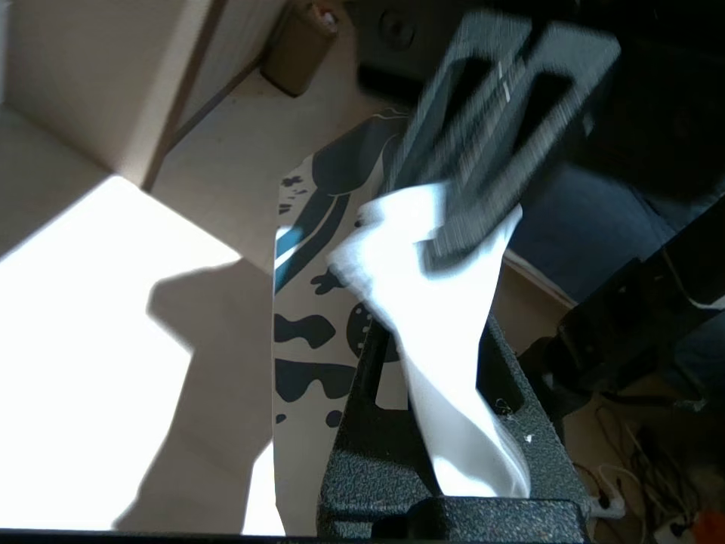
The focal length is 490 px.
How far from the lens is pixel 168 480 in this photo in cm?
21.0

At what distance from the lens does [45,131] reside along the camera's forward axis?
10.93 inches

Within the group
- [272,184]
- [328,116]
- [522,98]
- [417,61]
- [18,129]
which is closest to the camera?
[522,98]

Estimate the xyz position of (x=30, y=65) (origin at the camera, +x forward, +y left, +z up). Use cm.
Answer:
(25.4, 16.8, 10.5)

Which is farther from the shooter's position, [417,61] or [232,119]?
[232,119]

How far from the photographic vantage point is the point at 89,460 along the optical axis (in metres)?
0.200

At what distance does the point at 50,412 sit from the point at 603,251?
1.307 m

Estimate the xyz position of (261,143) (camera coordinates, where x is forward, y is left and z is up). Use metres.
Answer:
(1.565, 0.318, 0.406)

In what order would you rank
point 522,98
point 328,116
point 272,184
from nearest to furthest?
point 522,98
point 272,184
point 328,116

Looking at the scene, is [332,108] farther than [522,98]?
Yes

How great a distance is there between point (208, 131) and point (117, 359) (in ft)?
4.485

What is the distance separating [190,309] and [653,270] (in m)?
0.365

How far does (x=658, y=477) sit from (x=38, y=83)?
6.524ft

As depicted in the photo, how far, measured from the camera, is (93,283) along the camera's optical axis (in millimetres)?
243

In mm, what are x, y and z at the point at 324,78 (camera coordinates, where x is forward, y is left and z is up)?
(2028, 155, 798)

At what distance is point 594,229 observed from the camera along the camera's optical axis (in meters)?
1.243

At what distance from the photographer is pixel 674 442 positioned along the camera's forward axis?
1741 millimetres

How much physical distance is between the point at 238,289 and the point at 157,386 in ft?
0.248

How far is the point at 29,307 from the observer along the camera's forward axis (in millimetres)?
222

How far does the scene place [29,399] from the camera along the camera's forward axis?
201 mm

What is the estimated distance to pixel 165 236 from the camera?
28.1 cm

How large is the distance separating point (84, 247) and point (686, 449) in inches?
82.68

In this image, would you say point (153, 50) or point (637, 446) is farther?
point (637, 446)
